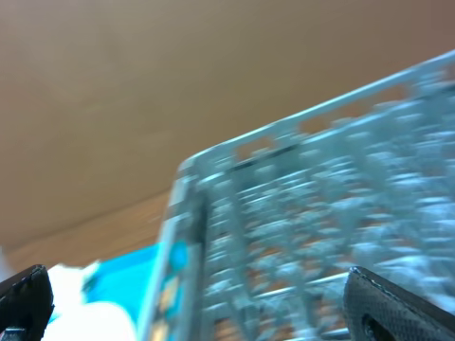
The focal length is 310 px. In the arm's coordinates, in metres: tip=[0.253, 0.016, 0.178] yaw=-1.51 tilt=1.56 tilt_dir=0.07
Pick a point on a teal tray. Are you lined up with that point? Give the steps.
Teal tray: at (123, 270)
Spot straight below the gripper: below the picture
Error right in the picture ≈ -0.213 m
Error up in the picture ≈ 0.284 m
Picture right, in the arm's axes = (cos(yaw), sin(yaw)) = (cos(-1.51), sin(-1.51)) = (0.061, -0.998)
Picture up, in the arm's axes = (-sin(yaw), cos(yaw)) = (0.998, 0.061)
Move = error right × picture right + error up × picture up = -0.213 × (0.061, -0.998) + 0.284 × (0.998, 0.061) = (0.270, 0.230) m
Target = tip + move = (0.253, 0.016) + (0.270, 0.230) = (0.523, 0.246) m
Distance to move = √(0.270² + 0.230²) = 0.355 m
Lined up (within 0.02 m)? 0.355 ≥ 0.02, so no
